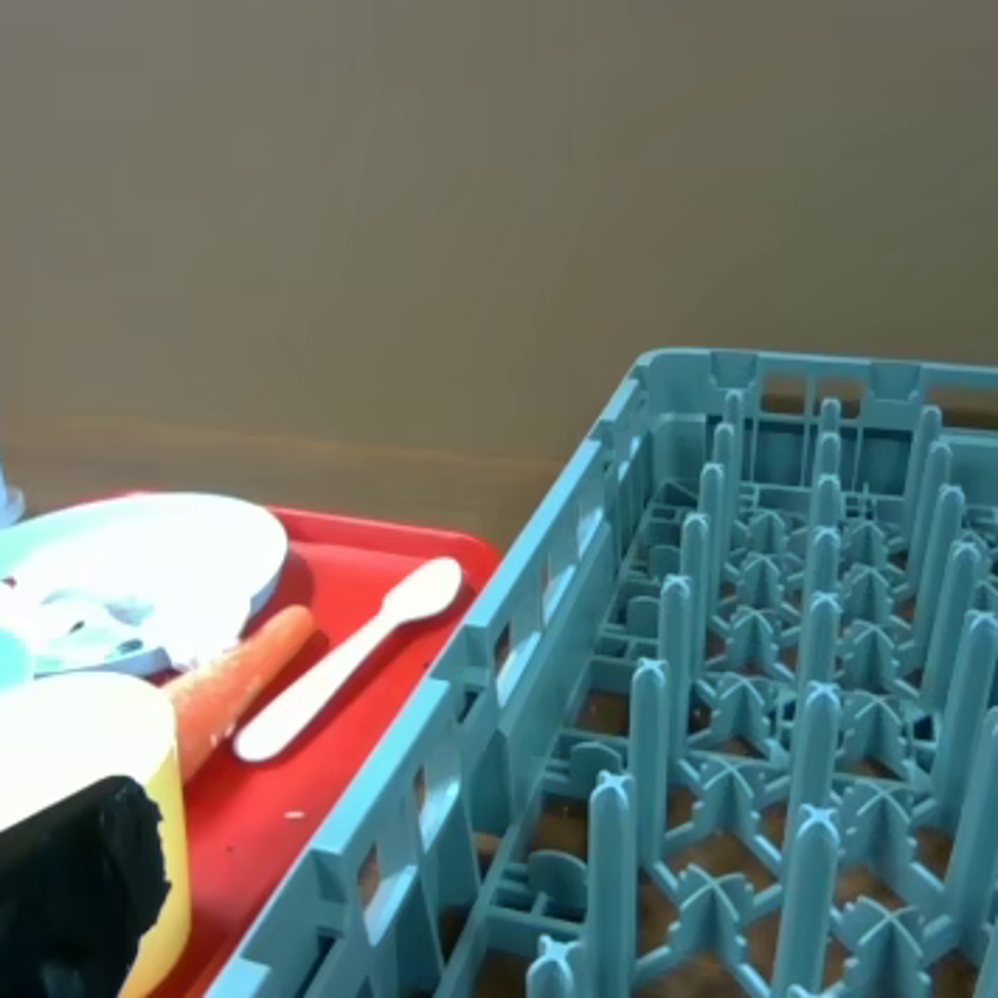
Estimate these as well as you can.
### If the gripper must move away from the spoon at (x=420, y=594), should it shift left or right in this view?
right

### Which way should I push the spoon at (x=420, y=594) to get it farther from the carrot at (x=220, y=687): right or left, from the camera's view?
right

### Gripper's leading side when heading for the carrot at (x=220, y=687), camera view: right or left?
left

